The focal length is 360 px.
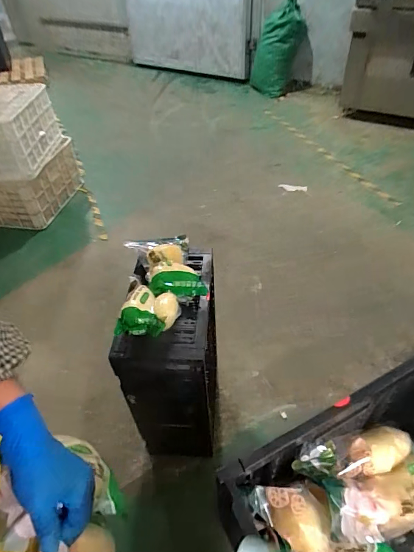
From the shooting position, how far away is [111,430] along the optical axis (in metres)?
1.34

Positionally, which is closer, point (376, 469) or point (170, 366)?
point (376, 469)

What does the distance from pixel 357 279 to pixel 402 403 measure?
1.30 metres

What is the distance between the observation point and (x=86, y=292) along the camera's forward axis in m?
2.01

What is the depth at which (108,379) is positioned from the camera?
1500mm

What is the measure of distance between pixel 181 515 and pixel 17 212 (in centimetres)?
225.7

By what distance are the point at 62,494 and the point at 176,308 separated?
0.54 metres

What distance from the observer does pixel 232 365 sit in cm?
159.7

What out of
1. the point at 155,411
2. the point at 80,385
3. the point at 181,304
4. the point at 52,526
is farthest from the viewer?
the point at 80,385

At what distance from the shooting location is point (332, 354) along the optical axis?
1.54 m

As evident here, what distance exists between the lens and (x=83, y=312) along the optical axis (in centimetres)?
194.1

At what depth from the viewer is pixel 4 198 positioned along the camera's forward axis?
99.22 inches

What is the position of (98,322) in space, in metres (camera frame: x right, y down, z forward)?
(-0.568, 0.245, 1.898)

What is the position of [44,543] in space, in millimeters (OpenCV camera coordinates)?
(-161, 265, 358)

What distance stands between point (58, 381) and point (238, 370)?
74.0 cm

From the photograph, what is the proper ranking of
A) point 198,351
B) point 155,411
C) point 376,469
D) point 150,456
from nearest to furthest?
point 376,469
point 198,351
point 155,411
point 150,456

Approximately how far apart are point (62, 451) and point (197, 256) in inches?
29.49

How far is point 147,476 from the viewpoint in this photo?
120.9cm

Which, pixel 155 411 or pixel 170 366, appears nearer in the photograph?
pixel 170 366

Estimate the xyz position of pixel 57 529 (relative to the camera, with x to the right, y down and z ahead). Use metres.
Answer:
(-0.151, 0.256, 0.366)

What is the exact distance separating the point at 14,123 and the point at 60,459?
2578 mm

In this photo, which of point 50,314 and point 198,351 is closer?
point 198,351

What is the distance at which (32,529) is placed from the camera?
0.36m
